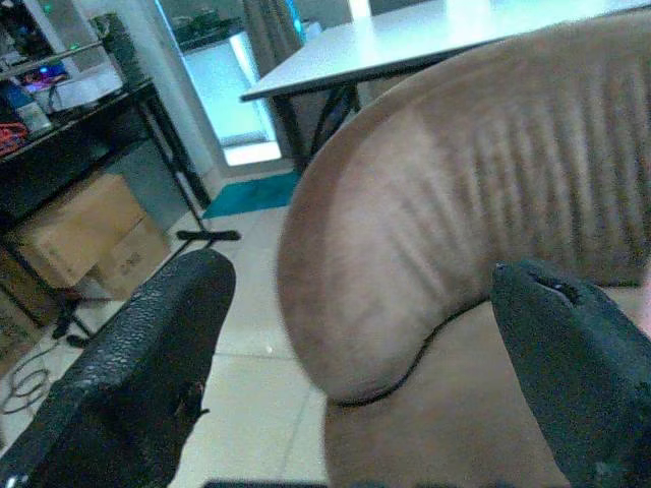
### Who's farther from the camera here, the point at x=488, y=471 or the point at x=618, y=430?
The point at x=488, y=471

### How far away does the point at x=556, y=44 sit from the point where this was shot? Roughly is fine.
23 inches

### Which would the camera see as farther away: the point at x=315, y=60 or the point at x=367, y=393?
The point at x=315, y=60

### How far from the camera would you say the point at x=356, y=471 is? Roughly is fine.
21 inches

